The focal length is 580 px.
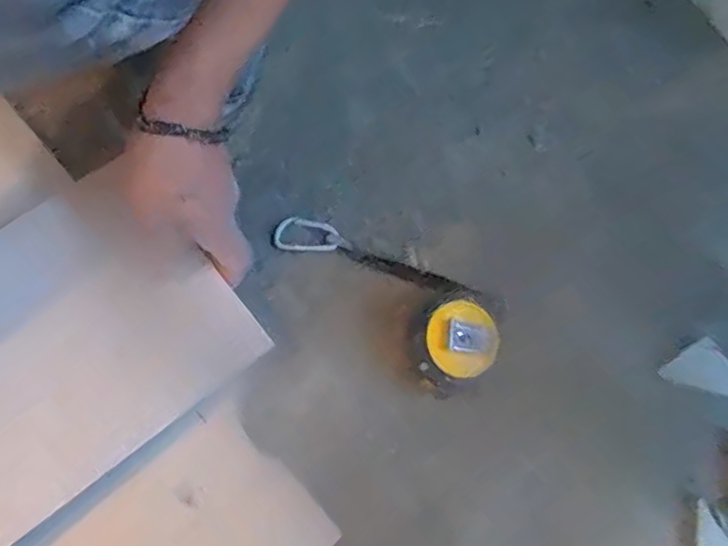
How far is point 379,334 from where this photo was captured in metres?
0.464

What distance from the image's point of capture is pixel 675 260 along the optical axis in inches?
19.27

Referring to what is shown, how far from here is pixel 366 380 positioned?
1.493 feet

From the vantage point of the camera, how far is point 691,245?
1.624 ft

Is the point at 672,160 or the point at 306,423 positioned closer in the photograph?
the point at 306,423

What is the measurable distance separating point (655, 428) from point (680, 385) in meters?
0.043

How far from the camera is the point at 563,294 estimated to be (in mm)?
475

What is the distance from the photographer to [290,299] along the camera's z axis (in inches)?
18.49

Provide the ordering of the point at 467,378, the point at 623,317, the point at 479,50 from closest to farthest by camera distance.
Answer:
1. the point at 467,378
2. the point at 623,317
3. the point at 479,50

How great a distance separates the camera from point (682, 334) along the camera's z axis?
471 millimetres

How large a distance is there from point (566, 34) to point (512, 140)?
0.133m

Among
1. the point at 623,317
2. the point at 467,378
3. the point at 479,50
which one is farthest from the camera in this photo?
the point at 479,50

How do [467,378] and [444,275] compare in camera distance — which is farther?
[444,275]

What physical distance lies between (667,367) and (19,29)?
1.560ft

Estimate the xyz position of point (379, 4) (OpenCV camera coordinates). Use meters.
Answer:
(0.014, -0.254, 0.548)

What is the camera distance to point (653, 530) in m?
0.428

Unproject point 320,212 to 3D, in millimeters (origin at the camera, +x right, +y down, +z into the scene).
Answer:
(-38, -51, 487)

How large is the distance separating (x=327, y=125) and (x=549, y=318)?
0.250 metres

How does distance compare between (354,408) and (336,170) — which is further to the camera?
(336,170)

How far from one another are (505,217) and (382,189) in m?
0.106

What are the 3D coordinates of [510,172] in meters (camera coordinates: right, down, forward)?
(0.126, -0.087, 0.508)

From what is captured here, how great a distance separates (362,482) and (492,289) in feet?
0.594

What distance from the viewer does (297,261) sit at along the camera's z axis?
47.3cm
